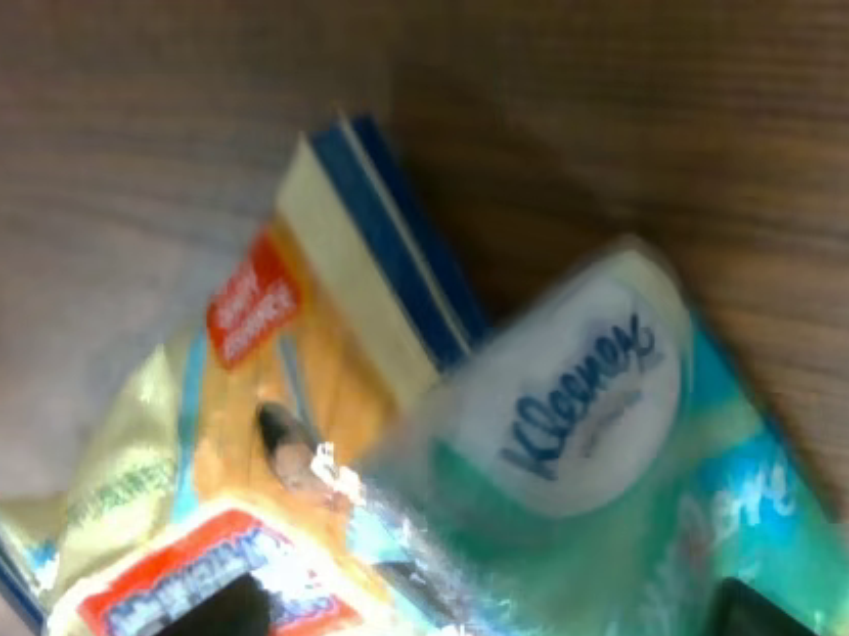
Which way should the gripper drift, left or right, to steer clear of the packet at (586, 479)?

left

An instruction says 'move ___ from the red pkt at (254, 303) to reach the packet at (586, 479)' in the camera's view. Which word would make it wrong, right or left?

left

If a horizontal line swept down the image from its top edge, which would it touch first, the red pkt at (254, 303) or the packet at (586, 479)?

the red pkt

